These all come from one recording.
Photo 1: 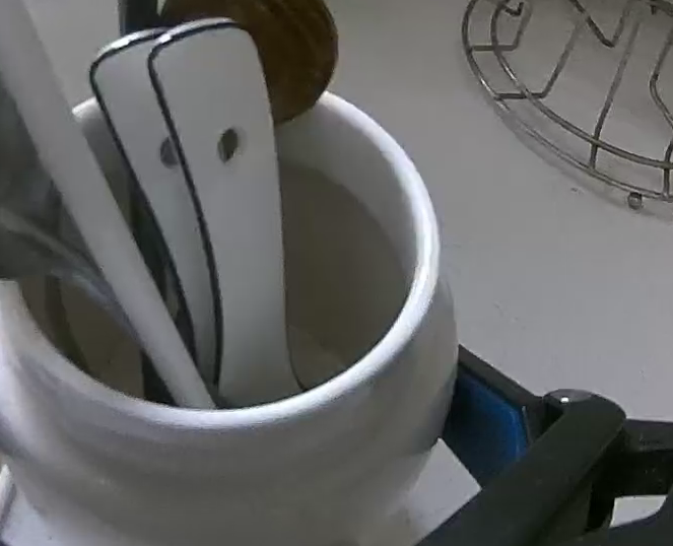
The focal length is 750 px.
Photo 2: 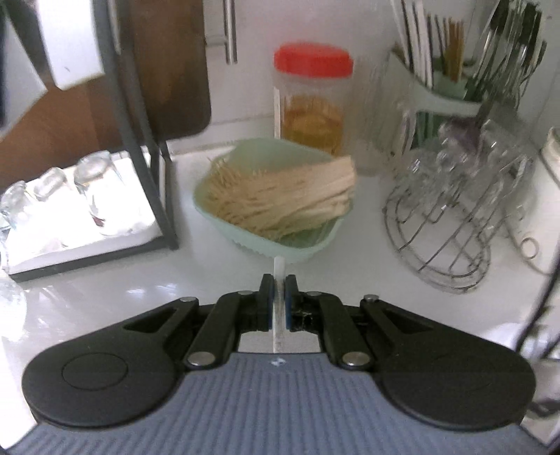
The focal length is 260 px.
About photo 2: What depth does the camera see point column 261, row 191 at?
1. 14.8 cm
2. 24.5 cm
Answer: 2
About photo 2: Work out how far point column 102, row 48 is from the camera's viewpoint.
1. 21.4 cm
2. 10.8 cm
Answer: 2
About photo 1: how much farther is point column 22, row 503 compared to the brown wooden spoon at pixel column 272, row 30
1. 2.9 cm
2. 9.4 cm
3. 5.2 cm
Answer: 2
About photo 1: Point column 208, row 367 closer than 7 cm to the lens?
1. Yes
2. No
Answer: 2
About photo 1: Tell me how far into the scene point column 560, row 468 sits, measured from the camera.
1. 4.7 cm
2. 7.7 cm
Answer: 2
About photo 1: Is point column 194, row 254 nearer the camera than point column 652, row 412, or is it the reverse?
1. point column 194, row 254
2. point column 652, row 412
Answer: 1
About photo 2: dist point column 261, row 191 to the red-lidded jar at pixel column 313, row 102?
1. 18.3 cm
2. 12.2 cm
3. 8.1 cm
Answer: 2
